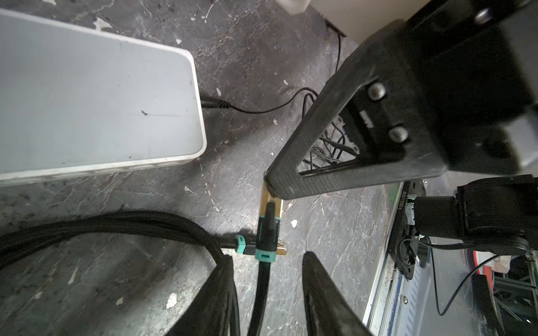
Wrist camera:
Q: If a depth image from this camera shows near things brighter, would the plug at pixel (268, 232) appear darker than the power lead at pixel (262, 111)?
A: no
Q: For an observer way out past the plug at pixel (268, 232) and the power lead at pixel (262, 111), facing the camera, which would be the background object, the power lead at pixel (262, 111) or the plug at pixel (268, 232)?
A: the plug
